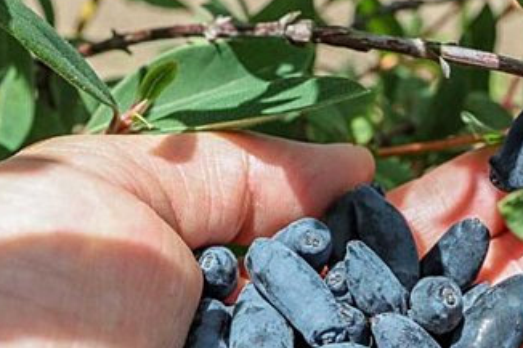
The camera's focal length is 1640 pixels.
The camera is separated from the green leaf seen at <231, 85> by 30.2 centimetres.
The picture puts the berry pile seen at <337, 343> at a depth of 29.5 centimetres.
Measured from the camera, the point at <164, 132> is 29.1 centimetres away.
The camera is separated from the point at <474, 242> by 31.0 centimetres.
The camera is separated from the point at <116, 225> by 28.3 centimetres.
